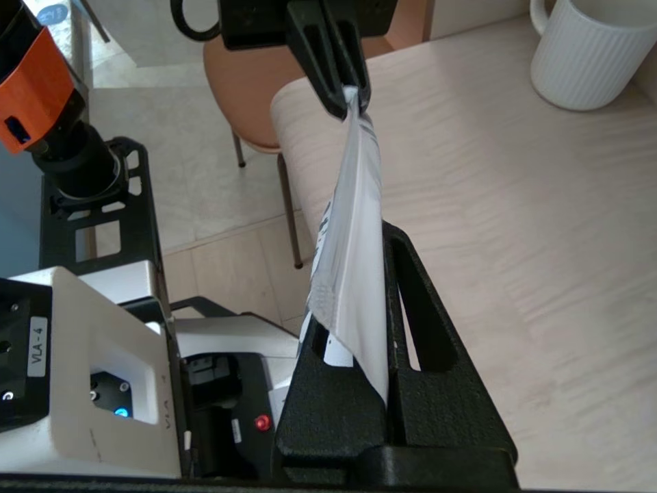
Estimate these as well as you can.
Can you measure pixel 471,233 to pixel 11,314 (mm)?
349
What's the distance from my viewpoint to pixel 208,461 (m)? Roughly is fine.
0.82
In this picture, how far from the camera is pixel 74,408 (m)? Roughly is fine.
0.30
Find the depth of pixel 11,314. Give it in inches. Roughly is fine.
11
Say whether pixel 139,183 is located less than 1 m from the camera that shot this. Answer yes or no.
yes
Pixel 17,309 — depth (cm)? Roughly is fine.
29
